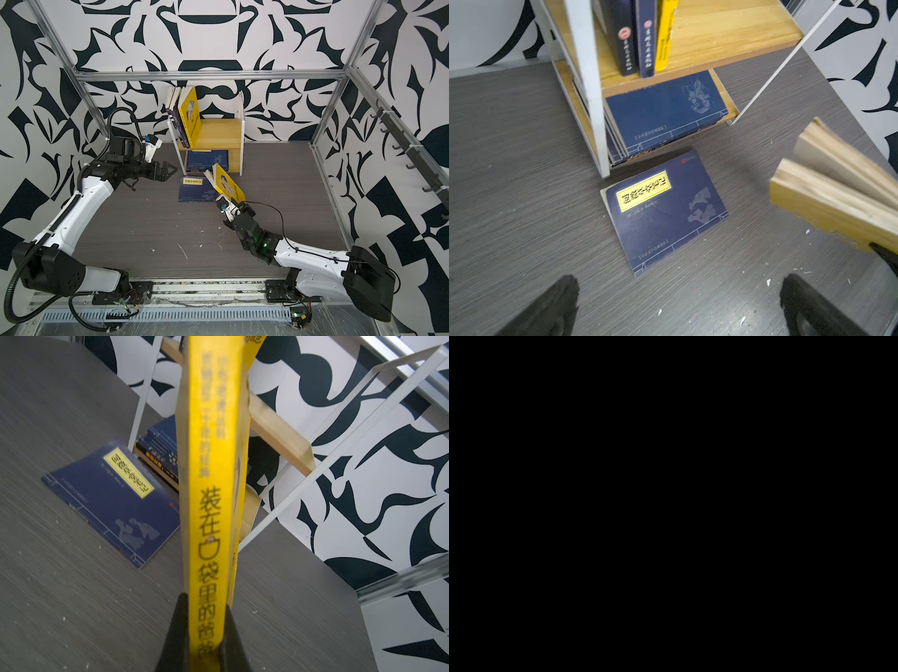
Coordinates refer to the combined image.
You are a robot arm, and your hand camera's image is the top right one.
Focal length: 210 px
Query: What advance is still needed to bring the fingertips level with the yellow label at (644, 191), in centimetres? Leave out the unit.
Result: 22.6
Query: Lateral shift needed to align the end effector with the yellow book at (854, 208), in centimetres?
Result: 15.3 to the right
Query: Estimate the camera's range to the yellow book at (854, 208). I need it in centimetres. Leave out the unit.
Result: 18.3
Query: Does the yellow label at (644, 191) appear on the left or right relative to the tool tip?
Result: left
